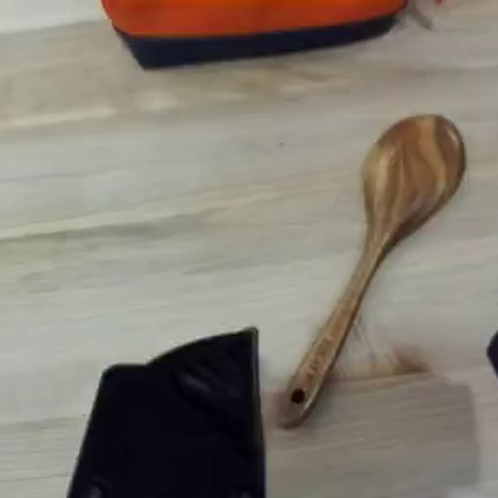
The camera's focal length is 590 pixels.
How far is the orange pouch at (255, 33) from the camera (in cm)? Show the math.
Actual size ≈ 20.4 cm
Endpoints: (120, 33), (382, 33)
Size in the image = 382 − 120 = 262 px
Depth = focal length × actual size ÷ size in the image = 590 × 20.4 ÷ 262 = 45.9 cm
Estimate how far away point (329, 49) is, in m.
0.47
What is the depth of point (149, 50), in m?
0.46
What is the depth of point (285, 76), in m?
0.46
